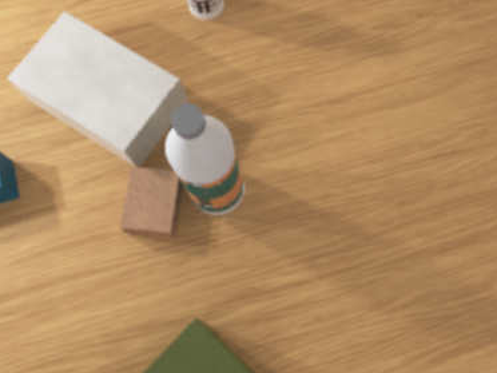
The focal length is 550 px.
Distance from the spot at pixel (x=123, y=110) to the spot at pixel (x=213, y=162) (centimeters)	19.3 cm
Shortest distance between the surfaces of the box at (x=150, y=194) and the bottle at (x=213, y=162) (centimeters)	1.0 cm
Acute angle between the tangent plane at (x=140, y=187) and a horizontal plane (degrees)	0 degrees
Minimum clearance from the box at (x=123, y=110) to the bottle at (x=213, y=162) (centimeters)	6.9 cm
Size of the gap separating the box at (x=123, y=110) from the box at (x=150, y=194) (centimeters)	0.7 cm
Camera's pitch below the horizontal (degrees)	72 degrees
